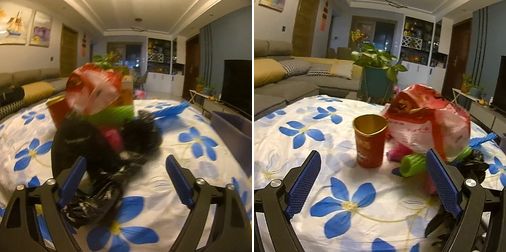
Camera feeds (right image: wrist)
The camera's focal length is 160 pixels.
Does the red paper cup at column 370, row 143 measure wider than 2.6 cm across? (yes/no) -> Yes.
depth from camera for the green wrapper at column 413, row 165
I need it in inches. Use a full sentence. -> The distance from the camera to the green wrapper at column 413, row 165 is 8.2 in.
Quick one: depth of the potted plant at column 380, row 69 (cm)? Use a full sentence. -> The potted plant at column 380, row 69 sits 69.2 cm from the camera.
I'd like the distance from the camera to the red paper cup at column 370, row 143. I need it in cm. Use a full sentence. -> The red paper cup at column 370, row 143 sits 23.5 cm from the camera.
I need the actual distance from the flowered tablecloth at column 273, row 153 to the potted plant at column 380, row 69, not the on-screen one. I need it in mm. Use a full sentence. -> The direct distance between the flowered tablecloth at column 273, row 153 and the potted plant at column 380, row 69 works out to 578 mm.
